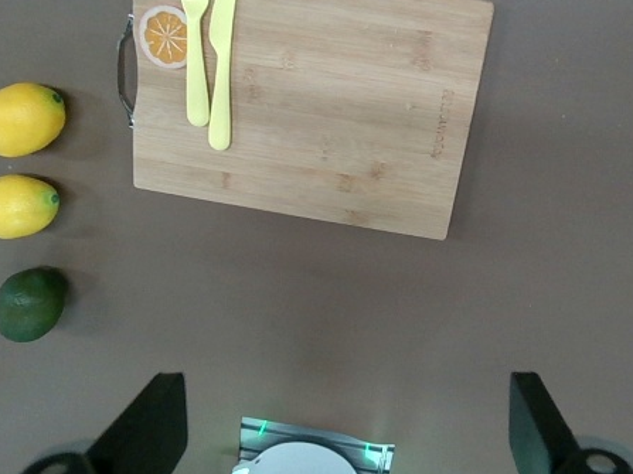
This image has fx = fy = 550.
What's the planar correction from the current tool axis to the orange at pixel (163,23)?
Go 195 mm to the left and 174 mm up.

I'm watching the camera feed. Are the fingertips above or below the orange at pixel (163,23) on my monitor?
In the picture, the fingertips are below the orange at pixel (163,23).

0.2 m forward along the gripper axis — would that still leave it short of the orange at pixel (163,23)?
Yep

